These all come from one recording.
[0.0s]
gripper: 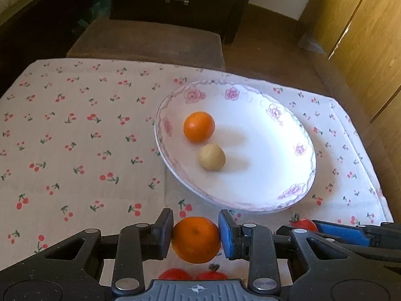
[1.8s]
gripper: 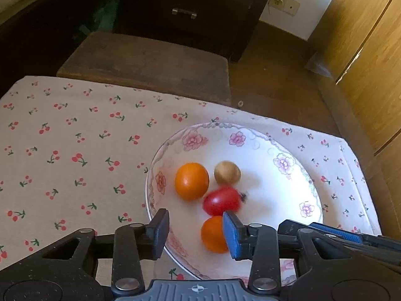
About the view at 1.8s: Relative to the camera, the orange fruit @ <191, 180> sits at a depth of 21.0 centimeters.
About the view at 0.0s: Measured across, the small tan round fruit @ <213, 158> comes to 2.7 centimeters.
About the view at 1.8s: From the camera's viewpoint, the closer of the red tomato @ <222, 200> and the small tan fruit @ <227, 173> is the red tomato.
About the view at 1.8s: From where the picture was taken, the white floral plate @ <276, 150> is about 26.9 centimeters away.
